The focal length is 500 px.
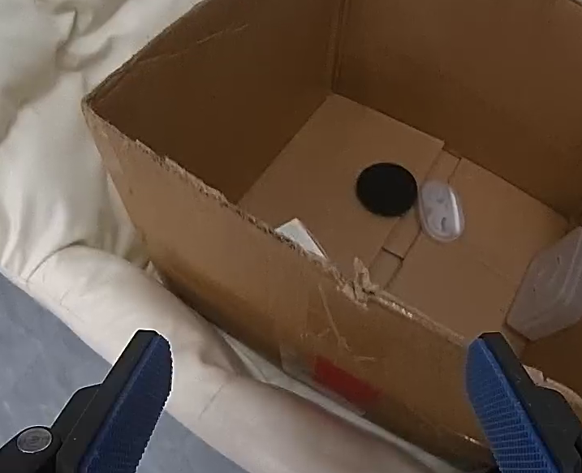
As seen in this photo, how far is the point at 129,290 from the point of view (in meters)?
0.307

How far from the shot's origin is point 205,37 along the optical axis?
0.904 feet

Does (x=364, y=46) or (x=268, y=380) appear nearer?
(x=268, y=380)

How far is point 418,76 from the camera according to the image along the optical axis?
427 mm

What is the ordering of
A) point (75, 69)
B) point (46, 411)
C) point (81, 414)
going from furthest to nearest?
point (46, 411)
point (75, 69)
point (81, 414)

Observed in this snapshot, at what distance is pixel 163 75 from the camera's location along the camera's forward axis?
0.259 meters

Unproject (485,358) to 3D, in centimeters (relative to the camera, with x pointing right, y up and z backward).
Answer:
(4.3, -2.7, -10.3)

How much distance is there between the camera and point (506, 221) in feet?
1.441

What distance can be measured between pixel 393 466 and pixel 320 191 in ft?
0.847

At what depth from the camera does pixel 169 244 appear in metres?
0.286

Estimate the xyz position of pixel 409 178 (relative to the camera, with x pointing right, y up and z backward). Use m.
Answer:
(0.107, 0.053, -0.442)

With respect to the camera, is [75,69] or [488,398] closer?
[488,398]

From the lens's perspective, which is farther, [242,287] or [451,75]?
[451,75]

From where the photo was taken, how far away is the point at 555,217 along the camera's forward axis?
0.443 metres

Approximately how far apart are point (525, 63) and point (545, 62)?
18 millimetres

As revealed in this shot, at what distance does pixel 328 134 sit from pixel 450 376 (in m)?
0.329

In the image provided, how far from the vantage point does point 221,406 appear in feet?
0.851

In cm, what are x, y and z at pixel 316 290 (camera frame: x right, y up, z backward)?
(1.0, -2.2, -20.2)

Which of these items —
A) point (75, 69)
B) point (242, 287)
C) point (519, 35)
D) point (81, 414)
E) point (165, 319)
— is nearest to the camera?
point (81, 414)

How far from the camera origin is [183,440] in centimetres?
74.2

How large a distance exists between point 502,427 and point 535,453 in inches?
0.67

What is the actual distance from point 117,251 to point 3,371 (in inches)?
25.00

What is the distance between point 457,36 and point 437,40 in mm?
20
